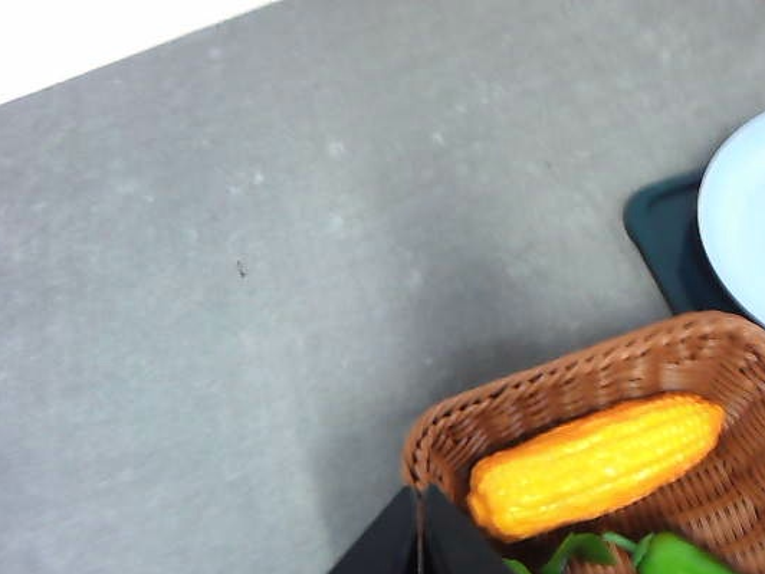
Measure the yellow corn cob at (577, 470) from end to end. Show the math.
Real size ≈ 13.8 cm
Edges: (470, 511), (722, 416)
Apparent size = √((722 − 470)² + (511 − 416)²) = 269 px
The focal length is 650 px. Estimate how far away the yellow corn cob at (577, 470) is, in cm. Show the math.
Depth = focal length × real size ÷ apparent size = 650 × 13.8 ÷ 269 = 33.3 cm
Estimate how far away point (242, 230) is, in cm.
50.7
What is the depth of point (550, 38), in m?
0.547
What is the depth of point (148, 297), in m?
0.492
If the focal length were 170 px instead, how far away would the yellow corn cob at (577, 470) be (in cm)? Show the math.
Depth = focal length × real size ÷ apparent size = 170 × 13.8 ÷ 269 = 8.7 cm
